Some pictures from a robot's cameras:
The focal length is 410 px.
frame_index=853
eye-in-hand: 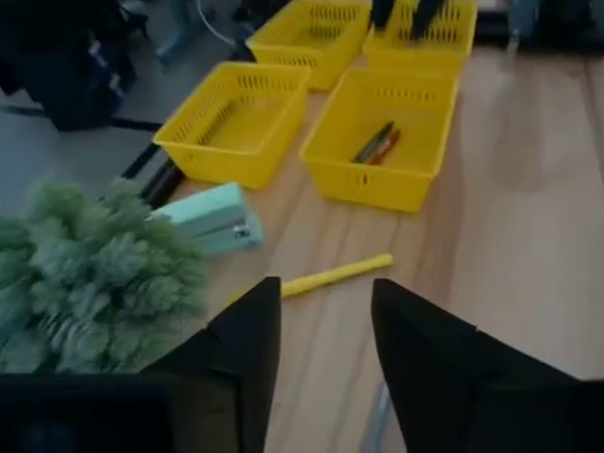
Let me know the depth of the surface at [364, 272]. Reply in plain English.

The camera is 32.1 centimetres from the surface at [364, 272].

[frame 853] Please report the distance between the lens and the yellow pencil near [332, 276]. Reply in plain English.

31.7 centimetres.

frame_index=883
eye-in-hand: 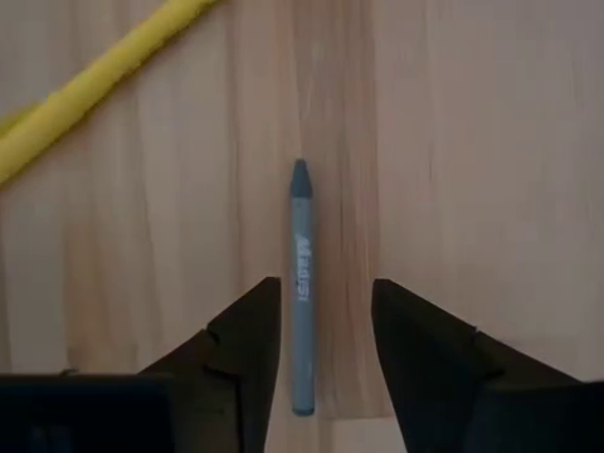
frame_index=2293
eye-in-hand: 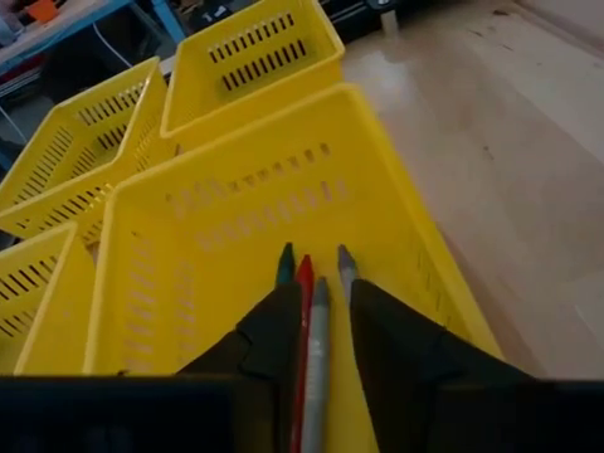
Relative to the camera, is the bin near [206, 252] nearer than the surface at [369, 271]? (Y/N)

N.

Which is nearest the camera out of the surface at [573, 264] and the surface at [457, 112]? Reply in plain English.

The surface at [573, 264] is in front.

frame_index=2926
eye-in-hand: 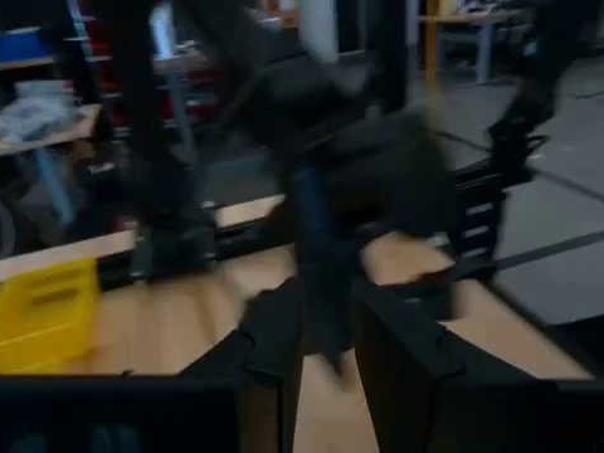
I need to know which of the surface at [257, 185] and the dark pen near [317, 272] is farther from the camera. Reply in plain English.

The surface at [257, 185] is further away.

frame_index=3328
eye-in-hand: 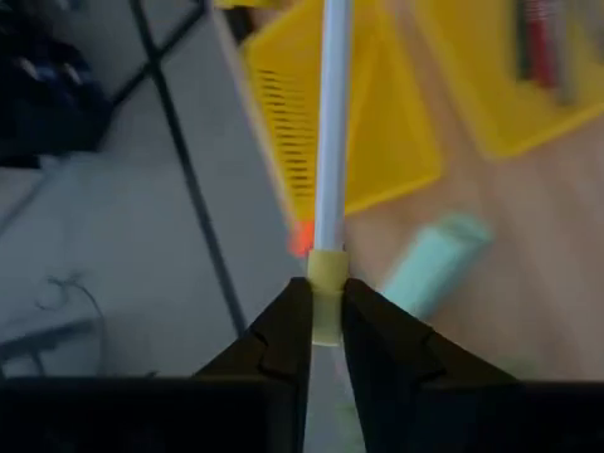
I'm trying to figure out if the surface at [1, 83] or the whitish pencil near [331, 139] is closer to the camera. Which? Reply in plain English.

Looks like the whitish pencil near [331, 139].

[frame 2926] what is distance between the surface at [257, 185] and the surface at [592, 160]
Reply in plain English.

It comes to 228.9 centimetres.

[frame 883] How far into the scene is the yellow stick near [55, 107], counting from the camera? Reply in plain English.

I'd say 13.9 centimetres.

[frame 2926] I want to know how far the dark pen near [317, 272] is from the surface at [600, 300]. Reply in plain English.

I'd say 181.6 centimetres.

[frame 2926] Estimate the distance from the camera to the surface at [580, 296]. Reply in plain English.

Somewhere near 166.8 centimetres.

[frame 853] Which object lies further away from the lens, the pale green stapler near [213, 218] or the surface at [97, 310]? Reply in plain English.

Probably the pale green stapler near [213, 218].

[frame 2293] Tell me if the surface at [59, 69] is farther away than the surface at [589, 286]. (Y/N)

Y.

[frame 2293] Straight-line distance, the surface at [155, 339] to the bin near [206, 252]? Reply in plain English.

Approximately 6.1 centimetres.

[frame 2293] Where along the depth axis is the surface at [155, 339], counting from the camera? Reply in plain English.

15.6 centimetres.

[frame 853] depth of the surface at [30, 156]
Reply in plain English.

Roughly 196.6 centimetres from the viewpoint.

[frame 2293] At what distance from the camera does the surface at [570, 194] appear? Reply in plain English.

It's about 17.3 centimetres away.

